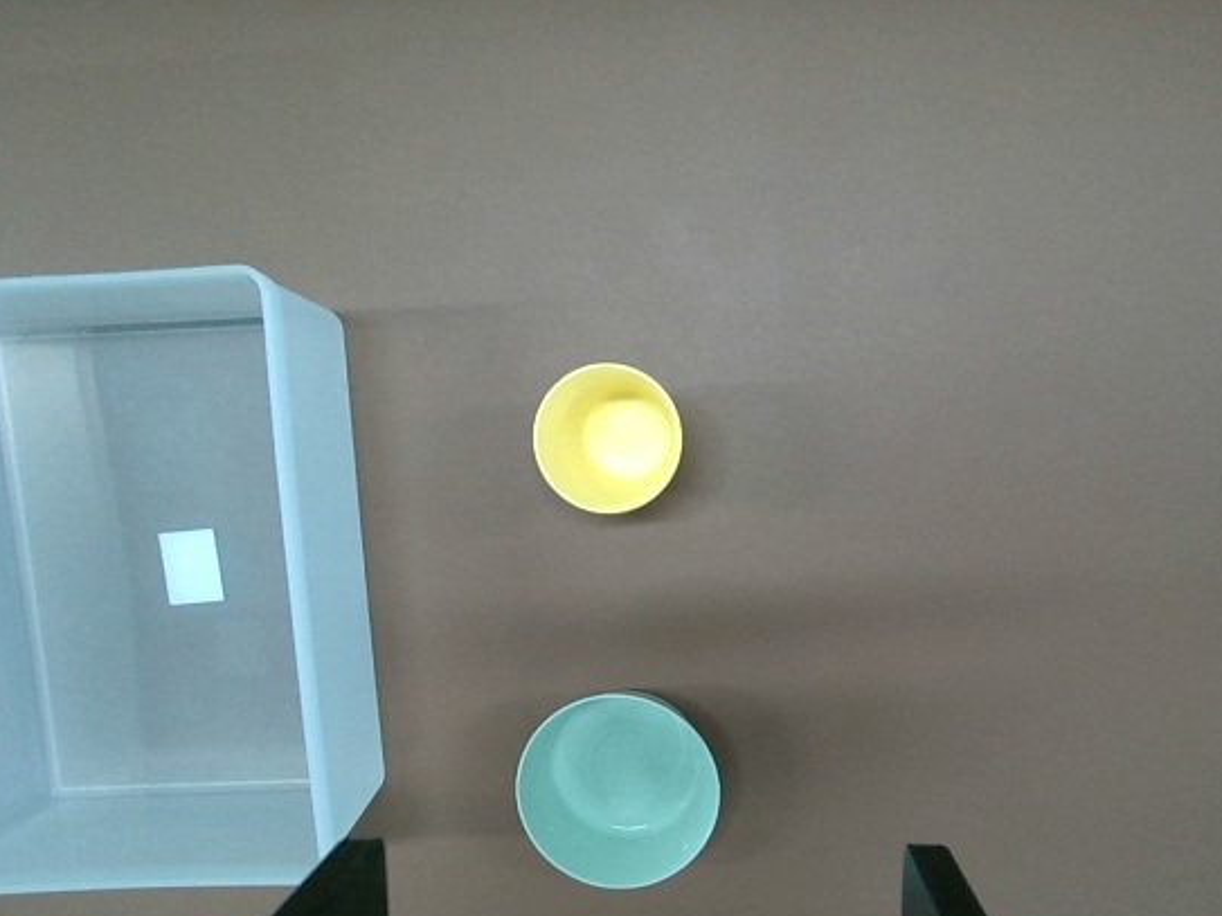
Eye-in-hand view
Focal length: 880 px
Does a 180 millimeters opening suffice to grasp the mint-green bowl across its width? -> yes
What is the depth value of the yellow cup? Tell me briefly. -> I'd estimate 523 millimeters.
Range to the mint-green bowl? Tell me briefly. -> Depth: 561 millimeters.
